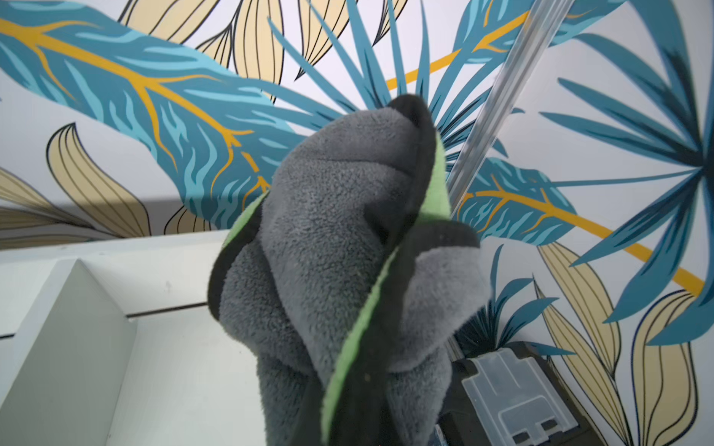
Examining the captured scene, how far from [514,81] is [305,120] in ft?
1.141

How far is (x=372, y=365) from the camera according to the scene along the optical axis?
63mm

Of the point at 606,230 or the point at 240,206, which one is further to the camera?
the point at 240,206

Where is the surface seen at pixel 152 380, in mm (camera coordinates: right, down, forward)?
(-183, 131, 223)

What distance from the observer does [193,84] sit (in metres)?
0.323

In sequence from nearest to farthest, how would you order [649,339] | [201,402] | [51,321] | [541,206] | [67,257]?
[51,321] < [67,257] < [201,402] < [649,339] < [541,206]

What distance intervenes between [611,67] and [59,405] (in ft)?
1.951

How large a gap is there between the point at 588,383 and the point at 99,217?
77.1 cm

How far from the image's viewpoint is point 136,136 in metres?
0.341

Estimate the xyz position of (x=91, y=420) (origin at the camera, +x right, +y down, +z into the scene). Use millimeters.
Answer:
(-192, 133, 180)

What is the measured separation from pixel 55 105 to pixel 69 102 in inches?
0.59

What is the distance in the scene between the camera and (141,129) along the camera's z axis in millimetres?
338

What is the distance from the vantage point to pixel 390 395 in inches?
2.76

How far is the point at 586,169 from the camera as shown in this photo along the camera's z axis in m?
0.357

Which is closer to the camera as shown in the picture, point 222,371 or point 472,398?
point 222,371

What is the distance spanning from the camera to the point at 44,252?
0.170 meters

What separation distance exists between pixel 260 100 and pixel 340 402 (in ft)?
1.269

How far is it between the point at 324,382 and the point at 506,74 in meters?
0.519

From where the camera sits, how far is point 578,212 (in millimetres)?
369

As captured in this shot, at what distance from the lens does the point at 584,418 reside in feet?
1.152

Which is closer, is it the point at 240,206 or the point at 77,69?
the point at 77,69

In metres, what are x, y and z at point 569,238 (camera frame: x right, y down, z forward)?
(0.307, 0.020, 0.382)

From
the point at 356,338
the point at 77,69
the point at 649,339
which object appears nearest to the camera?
the point at 356,338
